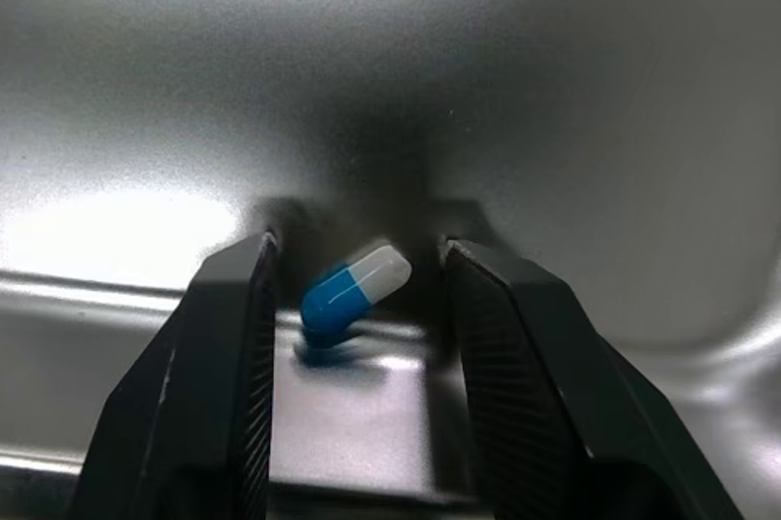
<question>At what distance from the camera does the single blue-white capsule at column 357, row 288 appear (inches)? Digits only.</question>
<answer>4.1</answer>
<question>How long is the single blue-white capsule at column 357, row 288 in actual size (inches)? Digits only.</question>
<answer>0.8</answer>
